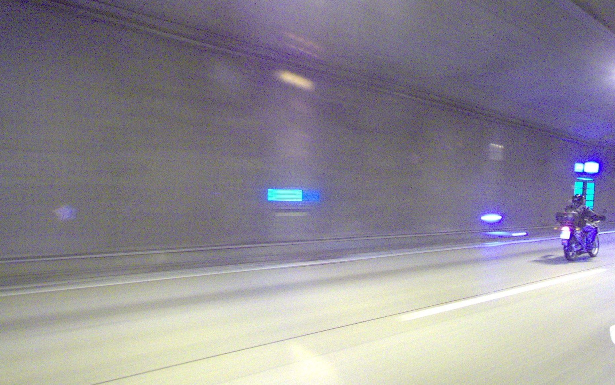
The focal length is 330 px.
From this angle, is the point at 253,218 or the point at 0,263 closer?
the point at 0,263

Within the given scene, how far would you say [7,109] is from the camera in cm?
602

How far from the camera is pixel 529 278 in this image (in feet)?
20.5

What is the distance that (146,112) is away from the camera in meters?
7.21

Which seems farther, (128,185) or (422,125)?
(422,125)

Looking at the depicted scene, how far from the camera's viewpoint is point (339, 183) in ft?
32.9

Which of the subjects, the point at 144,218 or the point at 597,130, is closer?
the point at 144,218

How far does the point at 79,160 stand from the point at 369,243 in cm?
744

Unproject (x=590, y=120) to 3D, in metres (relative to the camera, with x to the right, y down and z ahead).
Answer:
(13.86, -3.38, 16.03)

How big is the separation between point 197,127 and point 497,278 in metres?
7.16

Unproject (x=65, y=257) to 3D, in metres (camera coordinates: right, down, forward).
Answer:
(-4.87, 1.26, 6.60)

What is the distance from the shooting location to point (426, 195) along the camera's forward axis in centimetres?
1222

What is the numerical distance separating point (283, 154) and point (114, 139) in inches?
157

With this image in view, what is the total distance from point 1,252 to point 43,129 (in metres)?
2.31

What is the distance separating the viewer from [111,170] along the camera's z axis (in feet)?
22.6

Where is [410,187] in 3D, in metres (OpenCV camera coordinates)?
(3.70, -0.18, 11.75)

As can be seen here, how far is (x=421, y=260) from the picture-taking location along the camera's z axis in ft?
25.8

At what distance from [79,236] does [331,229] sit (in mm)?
6306

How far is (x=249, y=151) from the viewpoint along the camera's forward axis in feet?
27.9

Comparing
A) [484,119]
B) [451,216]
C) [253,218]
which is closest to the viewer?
[253,218]

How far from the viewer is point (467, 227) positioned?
539 inches

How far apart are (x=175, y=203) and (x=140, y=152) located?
1.29 meters

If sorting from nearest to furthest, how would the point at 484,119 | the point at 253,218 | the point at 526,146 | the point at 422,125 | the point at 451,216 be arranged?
1. the point at 253,218
2. the point at 422,125
3. the point at 451,216
4. the point at 484,119
5. the point at 526,146
